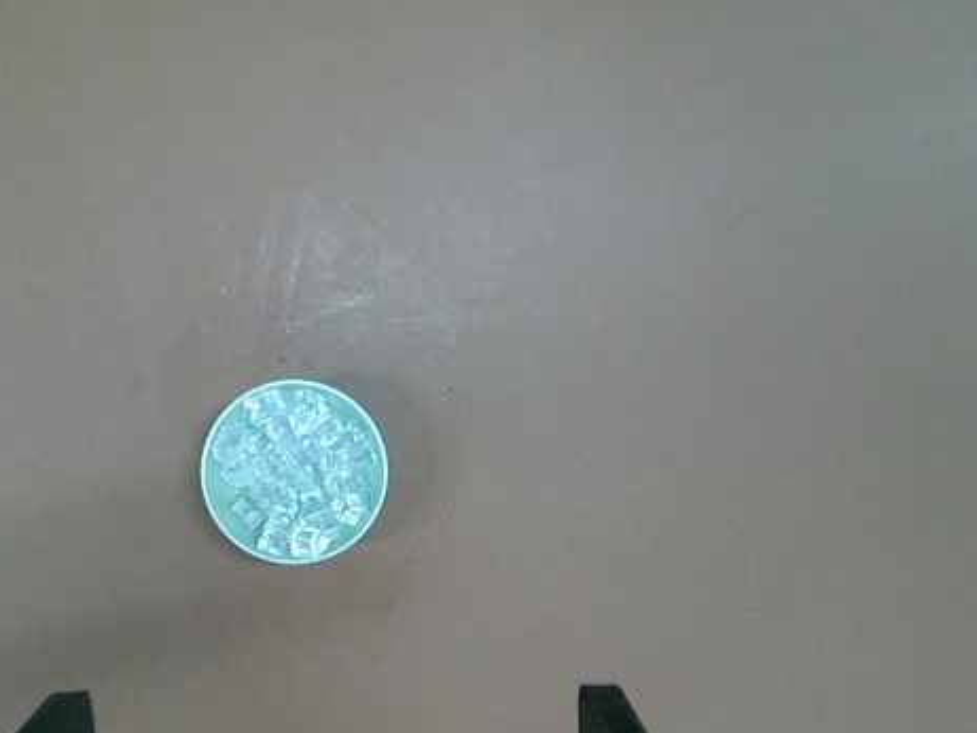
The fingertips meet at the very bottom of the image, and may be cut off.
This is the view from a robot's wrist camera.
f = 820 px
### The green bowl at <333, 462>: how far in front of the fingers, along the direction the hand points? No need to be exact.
It's 17 inches.

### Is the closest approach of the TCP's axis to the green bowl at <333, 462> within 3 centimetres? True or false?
false

